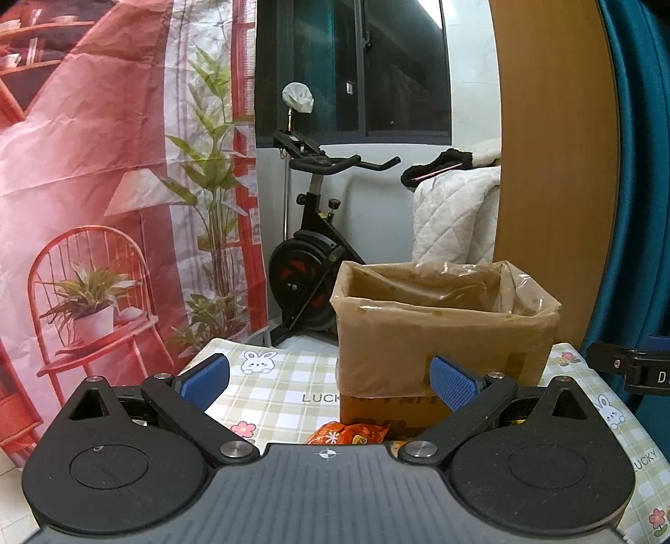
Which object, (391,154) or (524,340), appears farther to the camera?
(391,154)

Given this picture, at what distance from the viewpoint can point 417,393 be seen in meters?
0.386

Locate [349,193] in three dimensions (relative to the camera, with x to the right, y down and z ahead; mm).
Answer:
(111, -456, 1575)

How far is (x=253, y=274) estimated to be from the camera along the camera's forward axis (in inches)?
48.89

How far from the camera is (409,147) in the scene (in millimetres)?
1297

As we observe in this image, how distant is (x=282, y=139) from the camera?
1.248 m

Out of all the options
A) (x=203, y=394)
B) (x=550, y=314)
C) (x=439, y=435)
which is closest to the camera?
(x=439, y=435)

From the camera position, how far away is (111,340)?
77.9 cm

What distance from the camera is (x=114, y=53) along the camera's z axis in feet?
1.821

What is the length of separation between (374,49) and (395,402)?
68.03 inches

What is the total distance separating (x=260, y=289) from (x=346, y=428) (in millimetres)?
967

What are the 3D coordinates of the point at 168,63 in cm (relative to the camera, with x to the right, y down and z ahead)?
(-50.2, -68.9, 71.7)

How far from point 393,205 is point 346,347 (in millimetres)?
1197

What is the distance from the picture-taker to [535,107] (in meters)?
0.526

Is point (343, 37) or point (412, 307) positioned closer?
point (412, 307)

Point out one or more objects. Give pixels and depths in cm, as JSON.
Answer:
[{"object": "checked table", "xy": [272, 389], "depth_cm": 55.7}, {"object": "lined box", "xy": [444, 335], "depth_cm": 35.0}, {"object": "orange snack packet", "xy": [349, 433], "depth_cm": 37.5}]

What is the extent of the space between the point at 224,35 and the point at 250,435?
1233 mm

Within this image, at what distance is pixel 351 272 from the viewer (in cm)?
53.0
